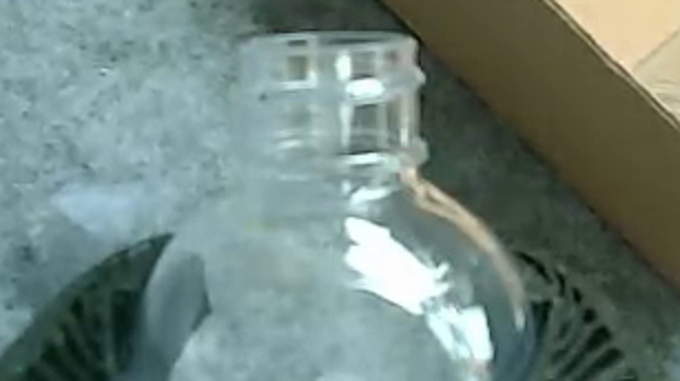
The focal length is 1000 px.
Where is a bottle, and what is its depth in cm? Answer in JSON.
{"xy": [333, 346], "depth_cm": 10.2}
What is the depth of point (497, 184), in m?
0.198
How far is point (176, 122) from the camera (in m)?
0.181
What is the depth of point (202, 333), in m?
0.102
